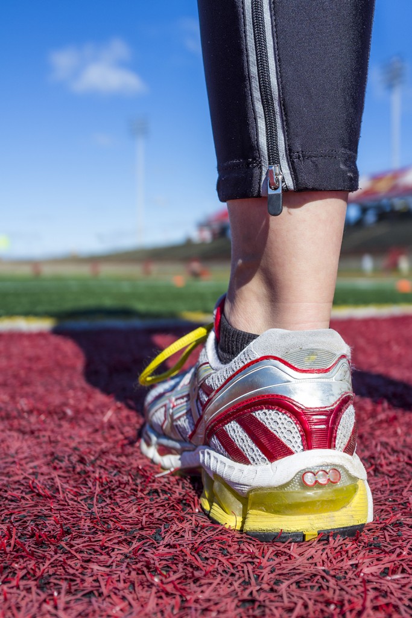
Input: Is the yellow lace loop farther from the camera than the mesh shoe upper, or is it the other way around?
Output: the yellow lace loop
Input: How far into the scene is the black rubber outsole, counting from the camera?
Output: 42.0 centimeters
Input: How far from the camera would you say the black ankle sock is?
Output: 49.2 centimeters
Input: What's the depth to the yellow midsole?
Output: 42.3 centimeters
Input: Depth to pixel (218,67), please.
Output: 45.4 centimeters
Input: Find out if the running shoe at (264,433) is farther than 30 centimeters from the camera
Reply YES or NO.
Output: YES
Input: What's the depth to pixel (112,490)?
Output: 48.4 centimeters
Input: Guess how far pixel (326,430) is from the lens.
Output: 43.1 centimeters
